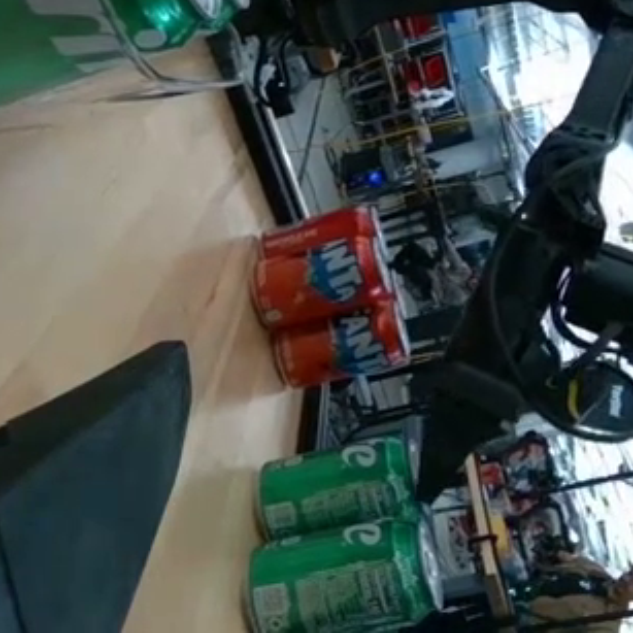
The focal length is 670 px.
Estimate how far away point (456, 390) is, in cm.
43.0
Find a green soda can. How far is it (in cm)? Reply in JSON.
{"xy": [341, 487], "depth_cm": 50.1}
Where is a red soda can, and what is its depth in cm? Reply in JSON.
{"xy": [351, 221], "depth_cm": 69.9}
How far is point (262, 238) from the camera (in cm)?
72.3
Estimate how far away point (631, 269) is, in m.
0.477
